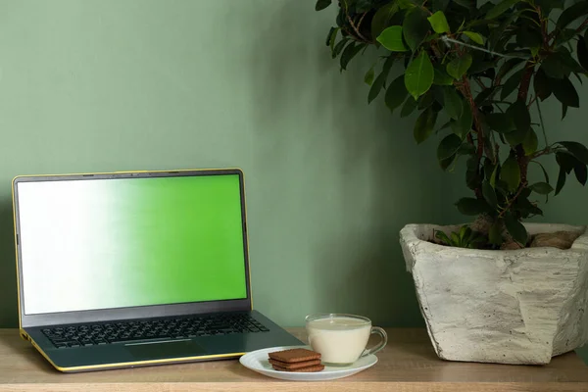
Q: How wide is the laptop, so I know how far to open the claw? Answer in a sentence.
A: That'd be about 0.30m.
Q: Could you tell me how long the glass cup is in the real world? Tell me briefly.
A: Approximately 0.11m.
Q: In the real world which is larger: the laptop keyboard or the white saucer? Answer in a sentence.
A: The laptop keyboard is the larger one.
Q: How far away from the viewer does the laptop keyboard sit? Tell me briefly.
A: About 1.68m from the camera.
